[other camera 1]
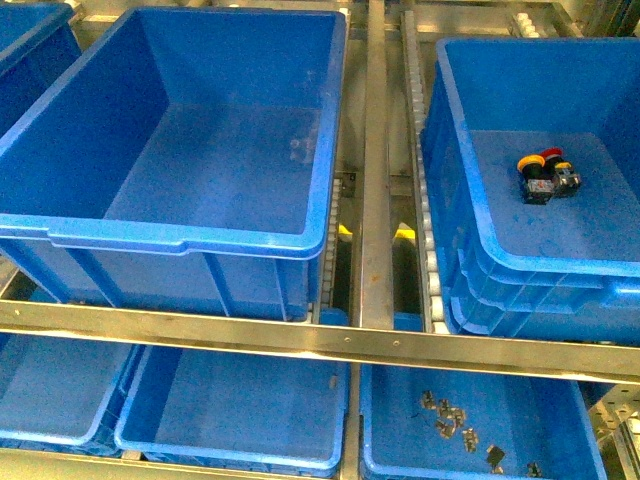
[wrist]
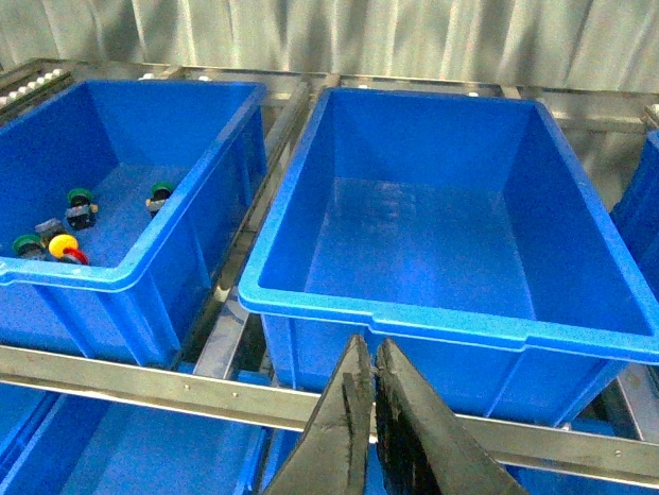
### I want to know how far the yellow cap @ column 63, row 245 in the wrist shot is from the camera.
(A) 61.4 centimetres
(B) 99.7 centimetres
A

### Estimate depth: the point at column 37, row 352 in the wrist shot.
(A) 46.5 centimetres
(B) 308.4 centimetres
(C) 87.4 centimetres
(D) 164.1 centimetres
A

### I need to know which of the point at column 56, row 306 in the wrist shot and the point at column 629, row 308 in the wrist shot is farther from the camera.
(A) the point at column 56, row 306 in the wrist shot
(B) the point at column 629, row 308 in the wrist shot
A

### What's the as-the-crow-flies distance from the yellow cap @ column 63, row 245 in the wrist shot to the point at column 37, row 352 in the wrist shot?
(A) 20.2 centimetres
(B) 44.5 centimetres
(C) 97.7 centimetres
A

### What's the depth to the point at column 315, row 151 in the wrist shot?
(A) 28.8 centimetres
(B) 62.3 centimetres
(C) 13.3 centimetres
B

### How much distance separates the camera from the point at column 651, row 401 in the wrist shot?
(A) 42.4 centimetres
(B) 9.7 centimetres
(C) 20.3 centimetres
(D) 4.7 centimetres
A

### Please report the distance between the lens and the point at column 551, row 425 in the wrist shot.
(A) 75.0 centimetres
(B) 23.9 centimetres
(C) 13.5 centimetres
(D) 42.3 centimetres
D

